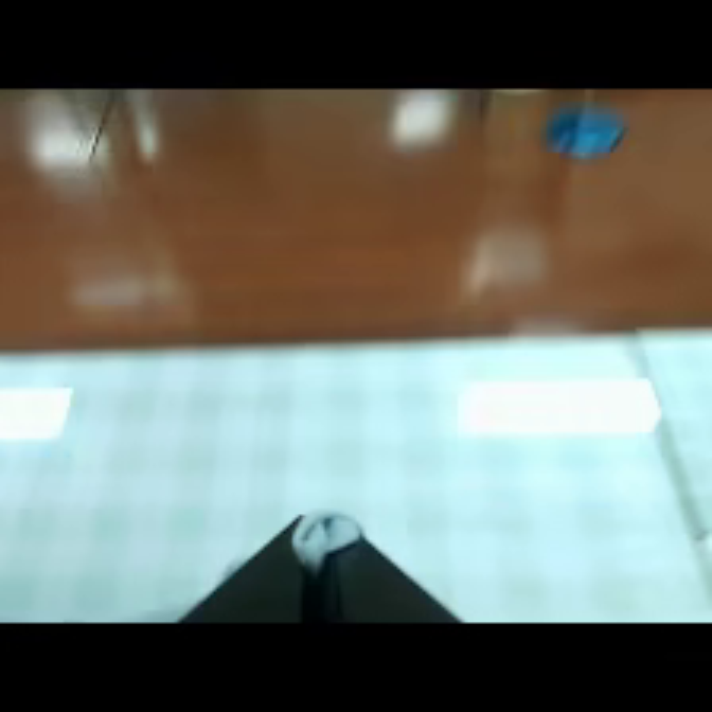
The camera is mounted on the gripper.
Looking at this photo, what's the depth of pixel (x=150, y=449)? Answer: around 78.7 cm
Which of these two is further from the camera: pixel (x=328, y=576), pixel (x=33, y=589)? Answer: pixel (x=33, y=589)
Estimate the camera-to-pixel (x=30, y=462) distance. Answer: around 79.0 cm
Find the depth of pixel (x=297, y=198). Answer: around 103.3 cm
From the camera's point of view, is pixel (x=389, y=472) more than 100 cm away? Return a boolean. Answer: false
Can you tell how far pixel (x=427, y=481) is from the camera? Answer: around 73.2 cm
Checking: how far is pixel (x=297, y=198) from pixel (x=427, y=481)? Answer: around 49.3 cm
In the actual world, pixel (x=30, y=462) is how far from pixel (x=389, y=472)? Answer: around 38.7 cm
